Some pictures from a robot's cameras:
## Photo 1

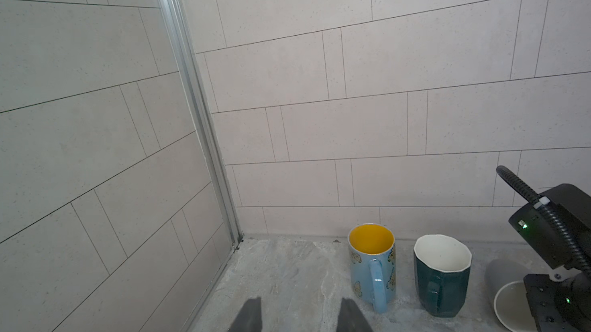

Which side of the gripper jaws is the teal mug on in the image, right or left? right
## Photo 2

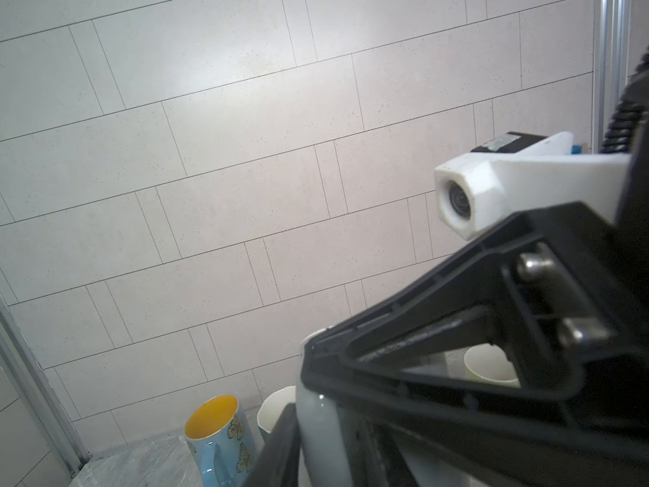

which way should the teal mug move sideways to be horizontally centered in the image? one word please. right
